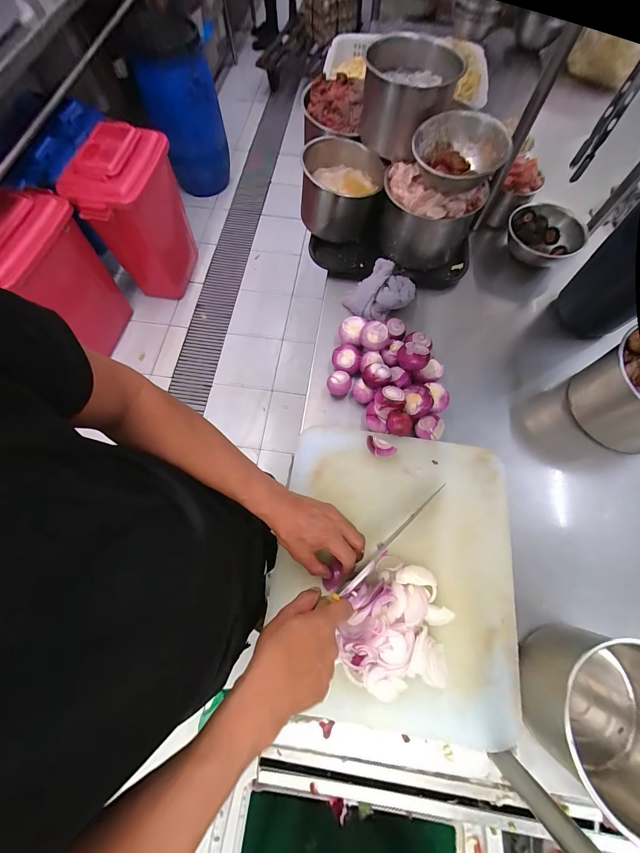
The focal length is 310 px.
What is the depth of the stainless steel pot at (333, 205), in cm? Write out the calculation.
Endpoints: (342, 137), (342, 244)
Physical span ≈ 23.3 cm
Span in pixels = 244 − 137 = 107 px
Distance = focal length × physical span / span in pixels = 310 × 23.3 / 107 = 67.5 cm
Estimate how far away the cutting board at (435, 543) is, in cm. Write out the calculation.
Endpoints: (401, 437), (421, 738)
Physical span ≈ 45.1 cm
Span in pixels = √((421 − 401)² + (738 − 437)²) = 302 px
Distance = focal length × physical span / span in pixels = 310 × 45.1 / 302 = 46.3 cm
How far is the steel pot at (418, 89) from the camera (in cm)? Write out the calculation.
Endpoints: (406, 31), (406, 159)
Physical span ≈ 24.1 cm
Span in pixels = 159 − 31 = 128 px
Distance = focal length × physical span / span in pixels = 310 × 24.1 / 128 = 58.4 cm
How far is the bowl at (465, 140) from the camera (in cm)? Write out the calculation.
Endpoints: (411, 149), (511, 149)
Physical span ≈ 17.3 cm
Span in pixels = 511 − 411 = 100 px
Distance = focal length × physical span / span in pixels = 310 × 17.3 / 100 = 53.6 cm
